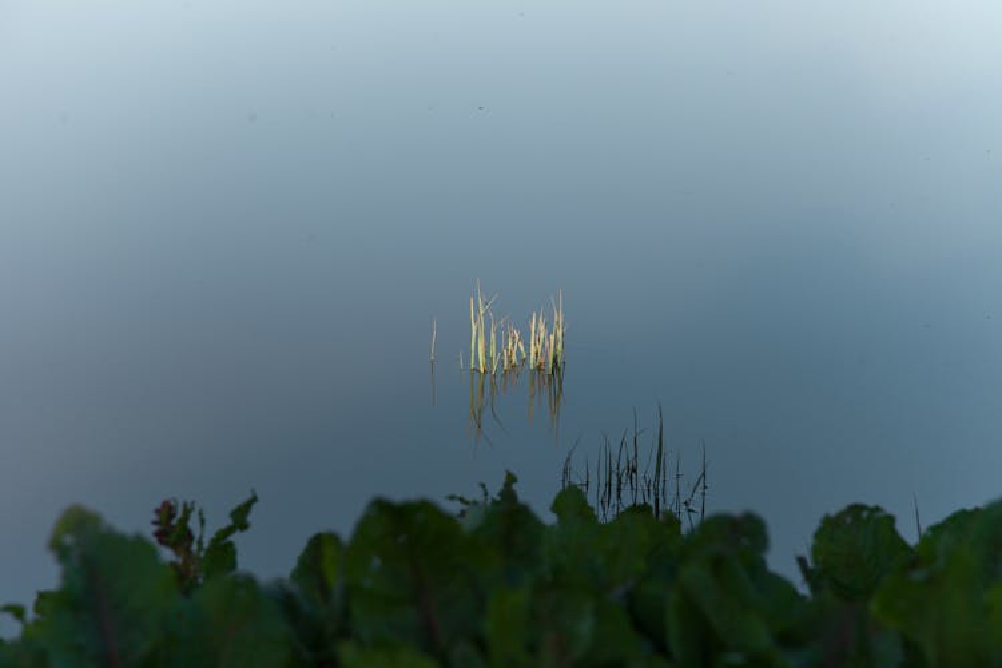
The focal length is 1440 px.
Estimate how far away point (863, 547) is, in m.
2.175
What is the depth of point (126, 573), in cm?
176.7
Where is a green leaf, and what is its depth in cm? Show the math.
Pixel: (413, 577)
Edge pixels: (377, 501), (444, 655)
Apparent size = √((444 − 377)² + (655 − 501)²) = 168 px
Real size ≈ 20.0 cm
Distance = focal length × real size / apparent size = 1440 × 20.0 / 168 = 171.4 cm
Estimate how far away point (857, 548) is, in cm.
217.5
